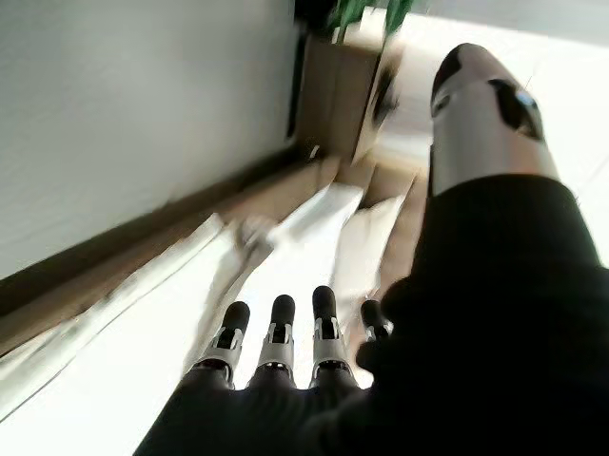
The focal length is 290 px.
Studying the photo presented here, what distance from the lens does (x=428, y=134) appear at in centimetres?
127.9

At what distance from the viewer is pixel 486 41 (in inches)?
41.83

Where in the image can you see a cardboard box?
[343,89]
